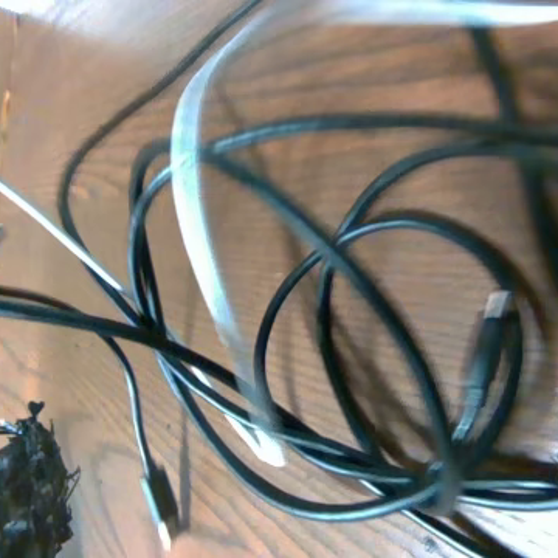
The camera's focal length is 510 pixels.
Query: quick check: the small plug near column 161, row 501 left or right of the tool tip
Result: left
Query: Vertical misalignment, gripper frame, to the small plug near column 161, row 501: how much and which way? Roughly is fine.
Result: down by 169 millimeters
Query: Please report the distance between the lens and the small plug near column 161, row 501. Roughly is fine.
Result: 291 millimeters
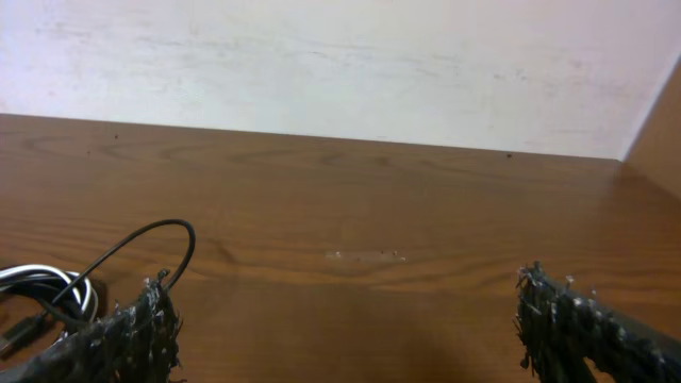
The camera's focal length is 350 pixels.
Query: quick check: the small plug left or right of the tool tip
Result: left
Query: Vertical misalignment, gripper frame, to the small plug: how much and which way? Roughly is fine.
Result: down by 126 millimeters
Query: Please report the distance between the lens and the small plug. Roughly is fine.
Result: 247 millimeters
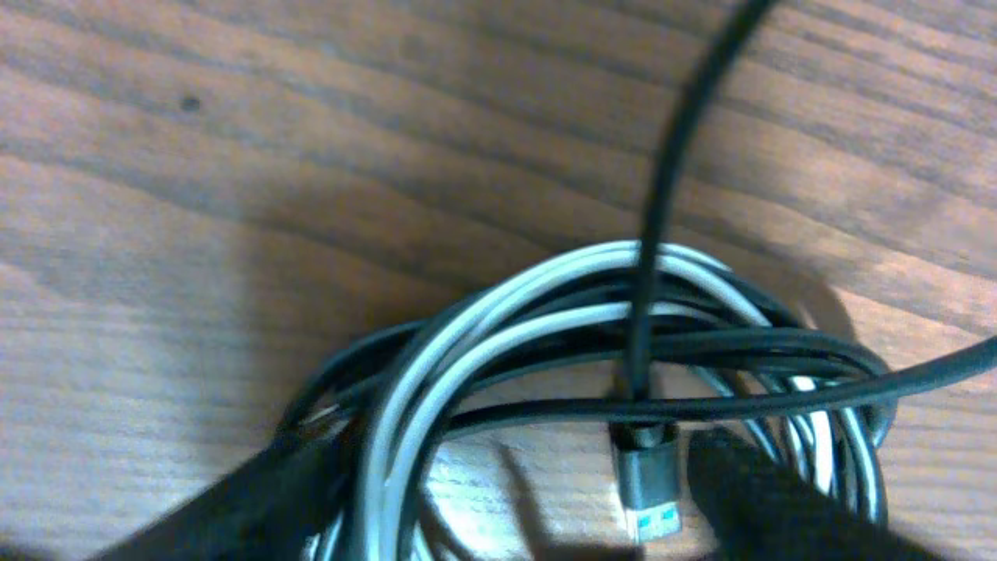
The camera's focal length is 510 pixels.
Query: quick check: the plug left or right of the tool tip
Result: right
Query: Please report the distance between the lens and the plug. Roughly is fine.
Result: 104 millimeters
